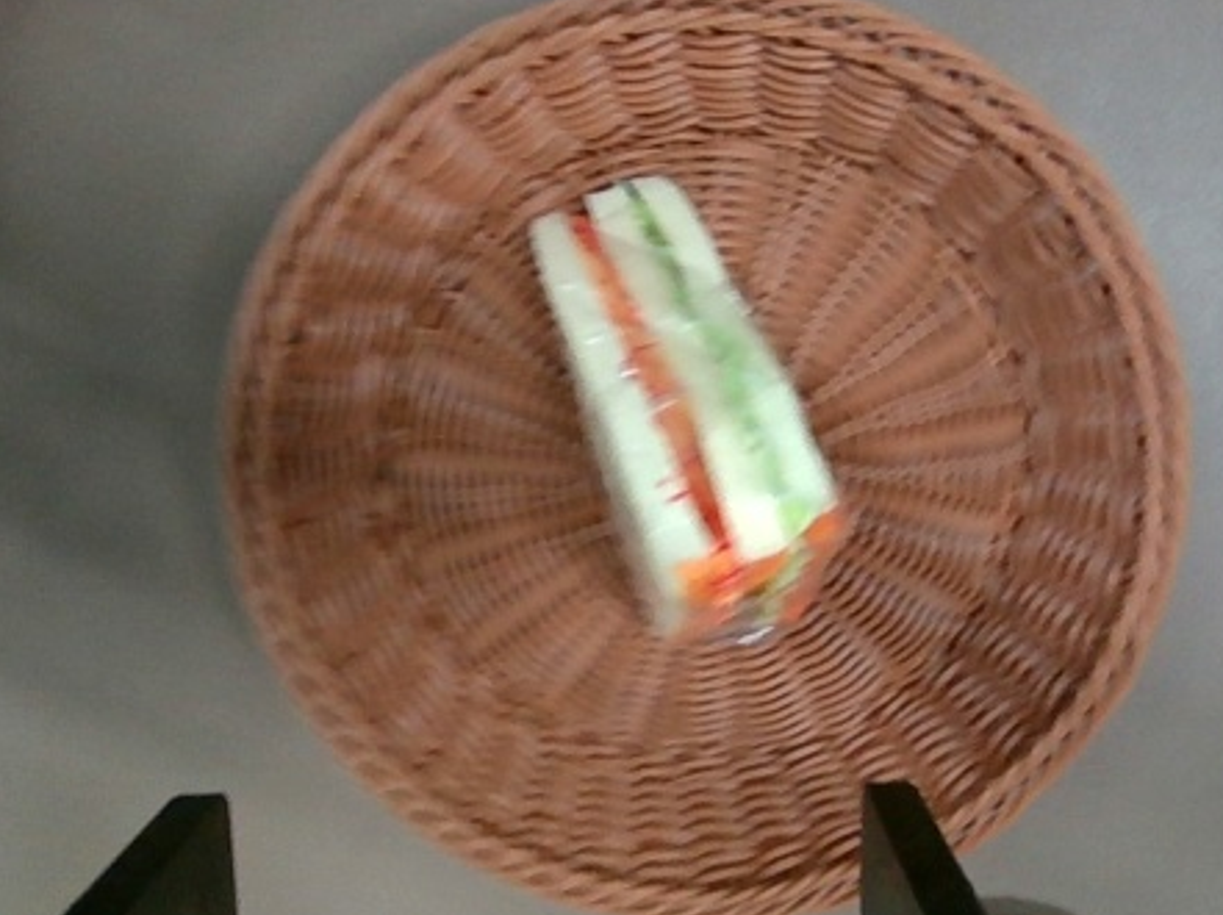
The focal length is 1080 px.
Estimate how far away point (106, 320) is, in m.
0.37
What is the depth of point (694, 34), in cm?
30.2
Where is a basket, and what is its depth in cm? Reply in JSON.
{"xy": [944, 273], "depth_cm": 35.1}
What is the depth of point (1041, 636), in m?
0.35
